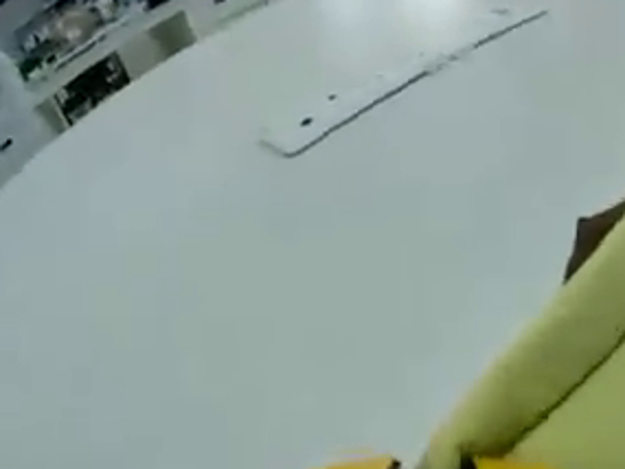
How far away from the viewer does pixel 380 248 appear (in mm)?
210

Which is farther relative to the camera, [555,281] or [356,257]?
[356,257]

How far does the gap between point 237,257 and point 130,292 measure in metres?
0.078

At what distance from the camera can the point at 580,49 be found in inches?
11.53

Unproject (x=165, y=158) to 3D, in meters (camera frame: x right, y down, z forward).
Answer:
(-0.134, -0.068, 0.401)

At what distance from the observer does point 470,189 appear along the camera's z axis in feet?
0.710

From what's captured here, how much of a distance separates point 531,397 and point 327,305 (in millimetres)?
98

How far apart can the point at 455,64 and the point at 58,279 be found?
13.84 inches

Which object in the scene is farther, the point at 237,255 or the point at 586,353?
the point at 237,255

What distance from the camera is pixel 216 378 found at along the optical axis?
19.2 cm

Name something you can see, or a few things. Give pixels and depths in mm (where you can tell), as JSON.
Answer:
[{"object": "white table", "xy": [148, 301], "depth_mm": 254}, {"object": "dark template", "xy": [599, 224]}]

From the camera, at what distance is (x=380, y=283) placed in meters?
0.194

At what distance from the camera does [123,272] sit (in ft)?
0.948

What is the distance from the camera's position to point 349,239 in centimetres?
22.2

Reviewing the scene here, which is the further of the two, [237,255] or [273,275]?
[237,255]

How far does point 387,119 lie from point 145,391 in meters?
0.220

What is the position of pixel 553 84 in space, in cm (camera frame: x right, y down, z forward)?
(15.3, -10.3, 26.5)

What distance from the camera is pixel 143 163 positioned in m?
0.420
